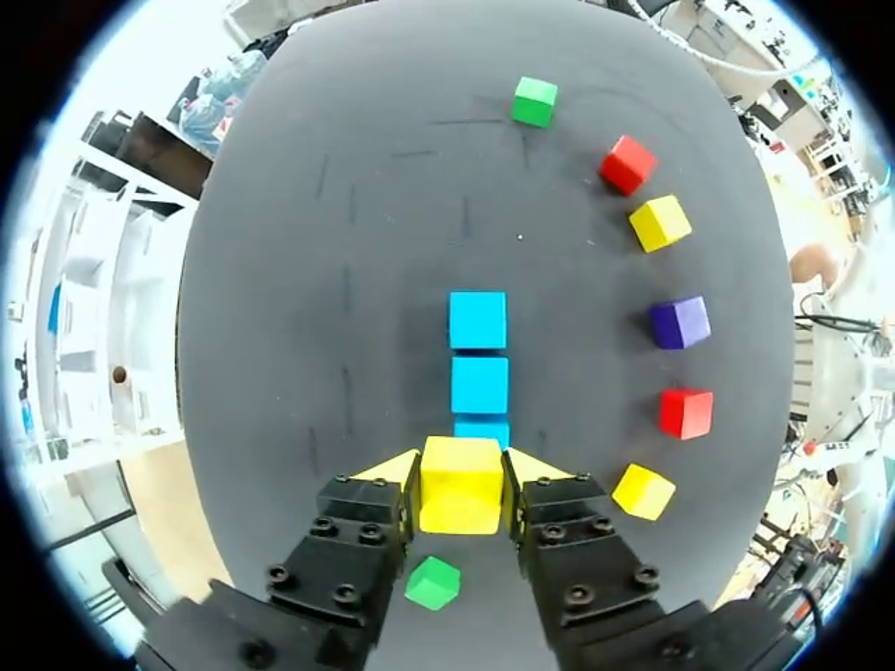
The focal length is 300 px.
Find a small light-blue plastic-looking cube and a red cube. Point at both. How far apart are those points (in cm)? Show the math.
Small light-blue plastic-looking cube: pixel (477, 315), depth ≈ 15.7 cm
Red cube: pixel (629, 164), depth ≈ 15.2 cm
Offset across the image ≈ 15.4 cm
Depth offset = 15.7 - 15.2 = 0.5 cm
Distance = sqrt(offset across the image^2 + depth offset^2) = sqrt(15.4^2 + 0.5^2) = 15.4 cm
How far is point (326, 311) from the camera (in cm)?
19.2
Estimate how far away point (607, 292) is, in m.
0.182
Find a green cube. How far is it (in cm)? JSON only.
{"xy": [536, 97], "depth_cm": 15.7}
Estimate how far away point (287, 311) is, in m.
0.194
